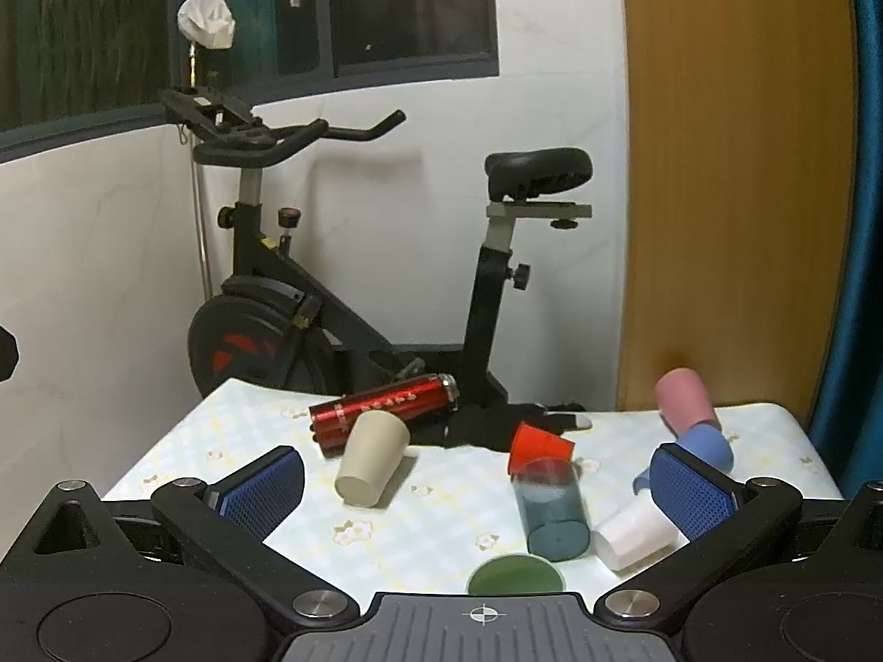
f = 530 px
In reality, the beige tumbler-shaped plastic cup at (371, 457) is sixty-three millimetres wide.
Between the red metal flask and the white cup at (634, 531), the one that lies farther from the camera is the red metal flask.
The span of the translucent dark teal tumbler from edge to edge is fifty-nine millimetres.
Of the small red plastic cup at (541, 446) and the table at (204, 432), the one nearer the lens is the small red plastic cup.
The z-distance from the camera to the translucent dark teal tumbler is four hundred sixty millimetres.
From the lens, the blue cup at (708, 443) is about five hundred thirteen millimetres away.
